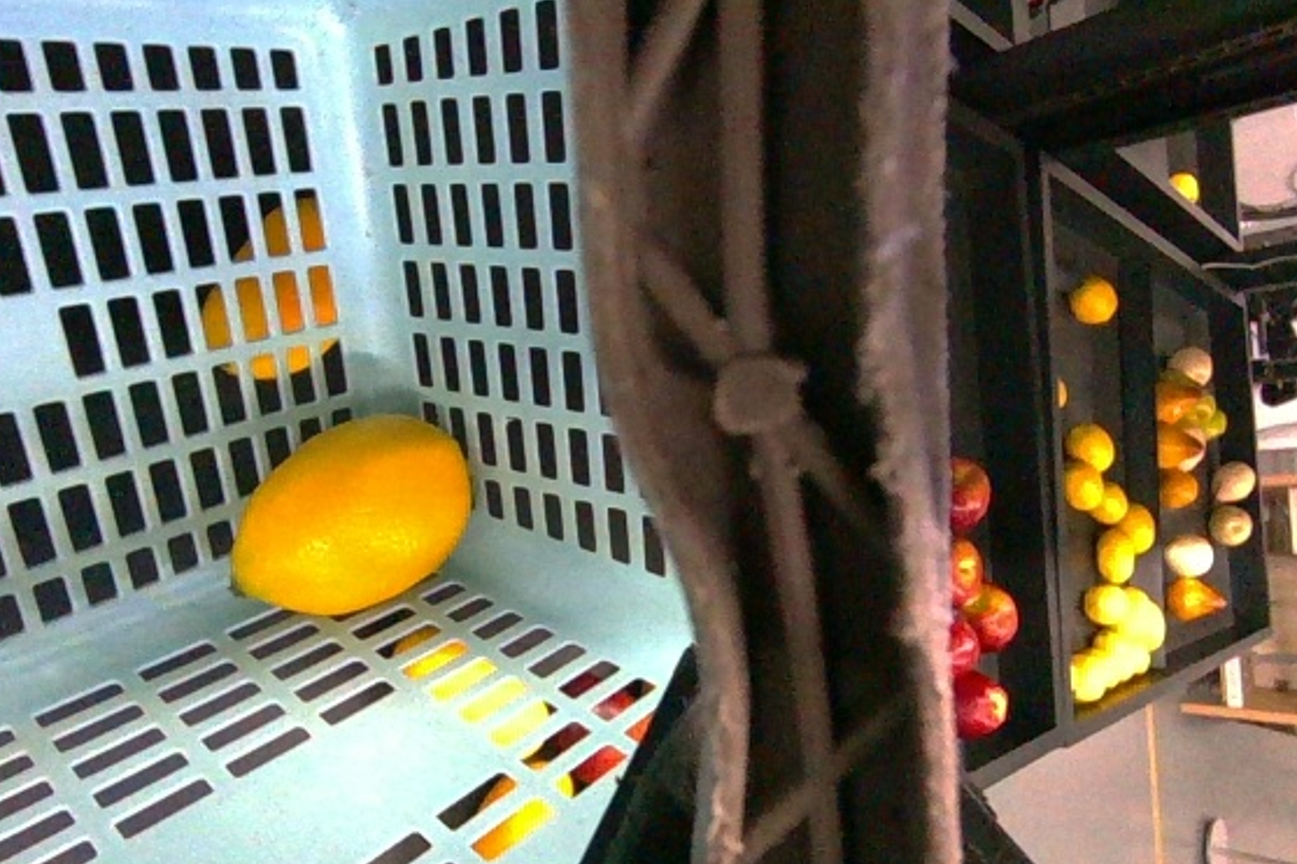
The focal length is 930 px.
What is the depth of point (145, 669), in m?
0.310
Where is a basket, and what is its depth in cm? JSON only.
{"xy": [203, 799], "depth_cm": 25.0}
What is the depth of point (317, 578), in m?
0.300
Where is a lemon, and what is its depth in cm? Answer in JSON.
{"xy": [359, 518], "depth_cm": 30.2}
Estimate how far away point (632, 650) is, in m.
0.308
